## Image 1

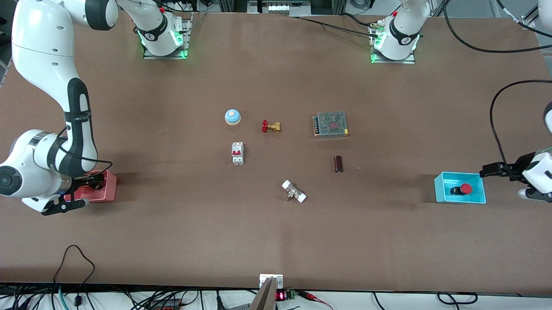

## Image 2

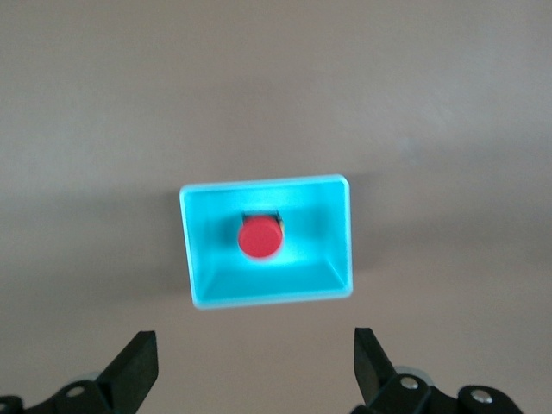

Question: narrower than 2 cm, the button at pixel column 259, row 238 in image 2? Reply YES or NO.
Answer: NO

